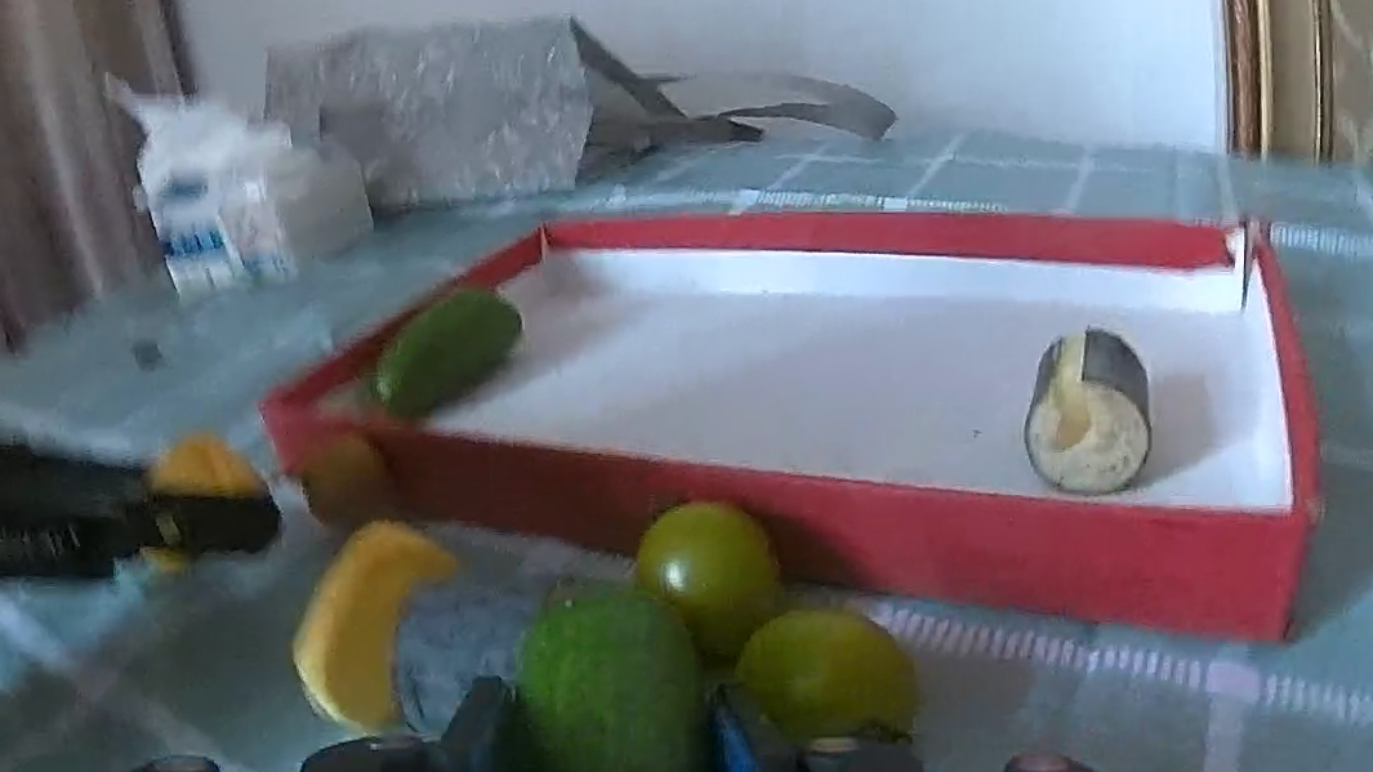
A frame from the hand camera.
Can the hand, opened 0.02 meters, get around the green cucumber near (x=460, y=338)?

No.

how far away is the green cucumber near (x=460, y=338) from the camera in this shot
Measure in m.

The green cucumber near (x=460, y=338) sits about 0.365 meters away.

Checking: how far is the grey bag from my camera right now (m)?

Roughly 0.635 meters from the viewpoint.

